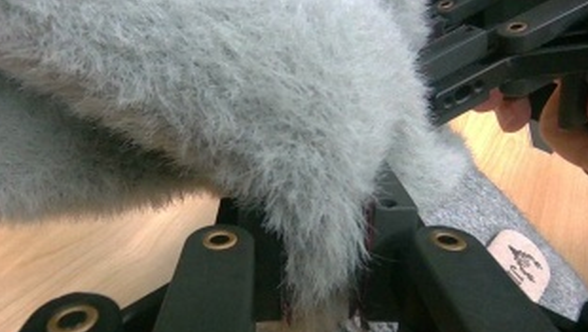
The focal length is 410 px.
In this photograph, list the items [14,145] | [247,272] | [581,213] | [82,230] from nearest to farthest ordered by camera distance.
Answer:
[247,272]
[14,145]
[82,230]
[581,213]

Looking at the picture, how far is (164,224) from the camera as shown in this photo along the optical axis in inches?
10.32

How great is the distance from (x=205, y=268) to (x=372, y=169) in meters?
0.041

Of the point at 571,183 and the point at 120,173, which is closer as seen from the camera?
the point at 120,173

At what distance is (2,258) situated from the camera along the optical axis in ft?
0.726

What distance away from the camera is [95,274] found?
231 millimetres

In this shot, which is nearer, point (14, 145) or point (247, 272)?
point (247, 272)

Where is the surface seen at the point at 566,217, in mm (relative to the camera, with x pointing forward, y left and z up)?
(373, -238, -45)

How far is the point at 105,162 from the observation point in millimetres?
92

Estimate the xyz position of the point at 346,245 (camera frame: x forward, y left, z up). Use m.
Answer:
(0.081, -0.010, -0.016)

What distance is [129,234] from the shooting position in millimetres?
251

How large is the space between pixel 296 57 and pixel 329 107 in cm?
1.1

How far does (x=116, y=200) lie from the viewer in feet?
0.309

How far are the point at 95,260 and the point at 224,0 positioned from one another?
0.695 ft

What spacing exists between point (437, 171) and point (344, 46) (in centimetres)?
5.2

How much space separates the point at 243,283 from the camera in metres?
0.060

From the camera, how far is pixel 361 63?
83mm
